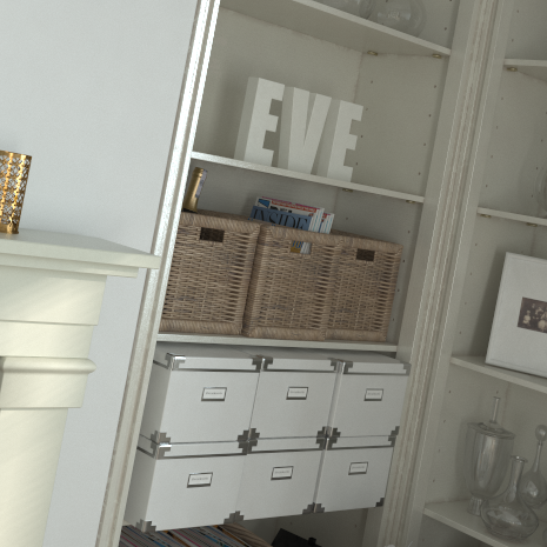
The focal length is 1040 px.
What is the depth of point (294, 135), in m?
2.642
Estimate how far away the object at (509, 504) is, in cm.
267.8
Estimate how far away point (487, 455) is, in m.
2.766
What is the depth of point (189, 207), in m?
2.539
